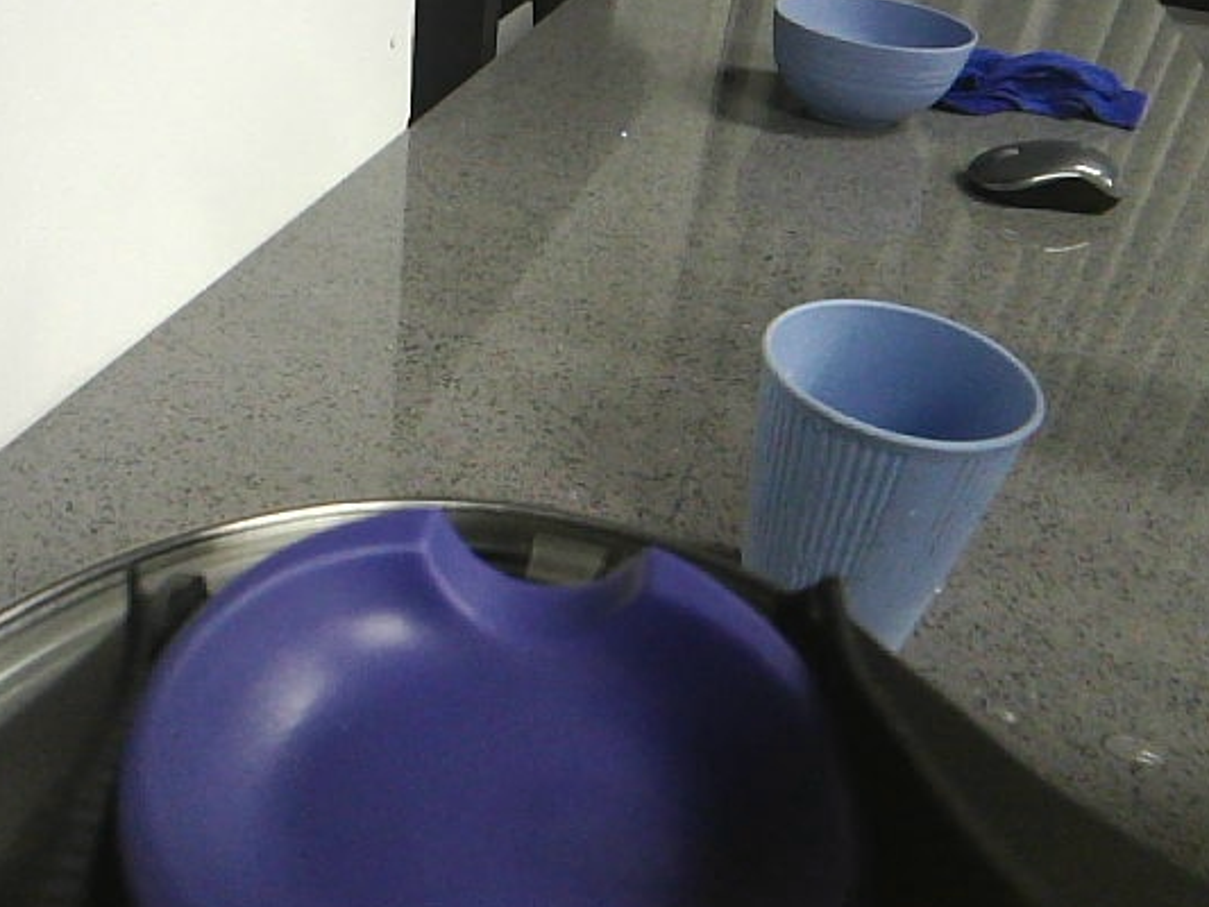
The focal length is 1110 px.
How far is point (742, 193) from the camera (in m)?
0.701
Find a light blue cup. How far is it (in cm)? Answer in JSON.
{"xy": [897, 413], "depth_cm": 37.5}
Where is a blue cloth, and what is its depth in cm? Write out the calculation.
Pixel: (1044, 82)
Edges: (1041, 111), (1047, 52)
Size in the image = √((1047 - 1041)² + (111 - 52)²) = 59 px
Actual size ≈ 5.0 cm
Distance from the camera = focal length · actual size / size in the image = 1110 · 5.0 / 59 = 94.1 cm
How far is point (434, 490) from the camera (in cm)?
42.8
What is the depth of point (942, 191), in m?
0.735
